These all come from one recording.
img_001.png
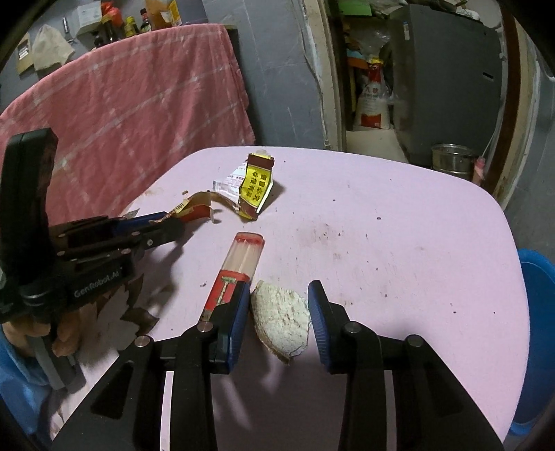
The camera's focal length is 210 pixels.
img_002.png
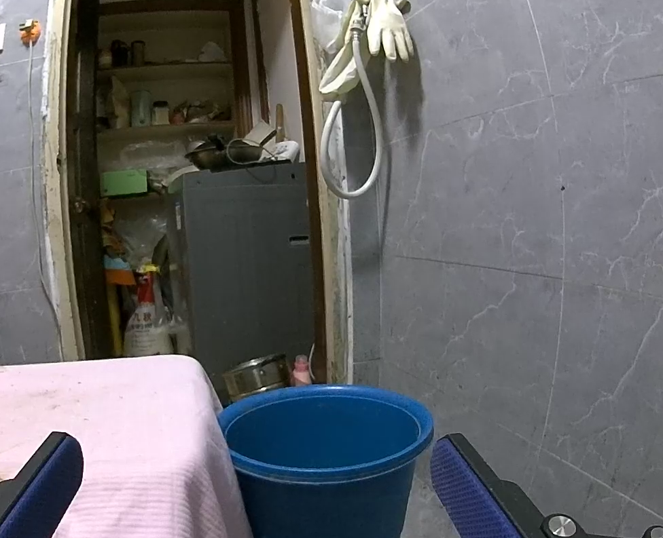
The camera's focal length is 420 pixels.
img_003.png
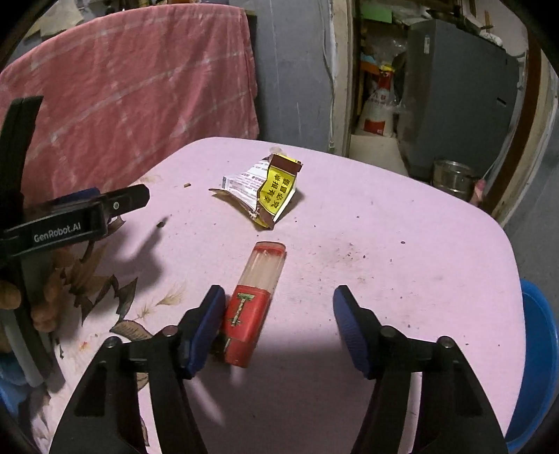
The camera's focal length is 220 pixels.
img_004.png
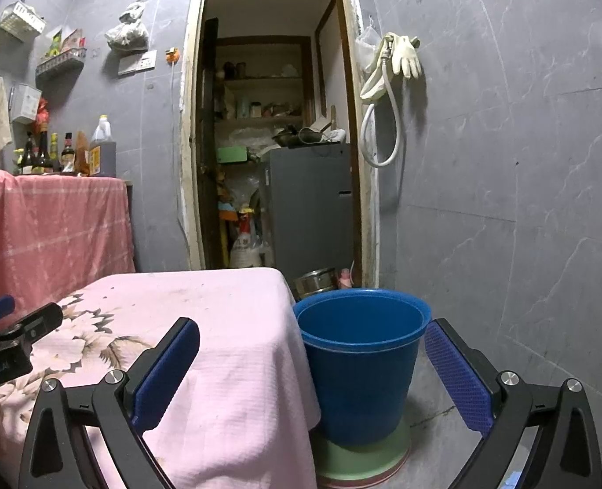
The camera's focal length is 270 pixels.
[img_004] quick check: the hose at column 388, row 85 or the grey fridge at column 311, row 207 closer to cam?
The hose
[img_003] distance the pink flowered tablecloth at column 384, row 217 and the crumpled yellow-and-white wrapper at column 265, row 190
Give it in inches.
3.9 inches
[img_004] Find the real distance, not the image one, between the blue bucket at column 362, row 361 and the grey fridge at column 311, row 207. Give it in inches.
43.5 inches
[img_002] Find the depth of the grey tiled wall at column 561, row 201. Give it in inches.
23.3 inches
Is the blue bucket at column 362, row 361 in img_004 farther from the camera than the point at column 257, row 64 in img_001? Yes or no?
No
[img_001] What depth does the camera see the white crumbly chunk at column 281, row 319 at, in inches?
4.6 inches
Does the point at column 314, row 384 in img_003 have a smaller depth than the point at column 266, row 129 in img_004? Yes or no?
Yes
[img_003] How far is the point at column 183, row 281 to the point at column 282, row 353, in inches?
3.2 inches
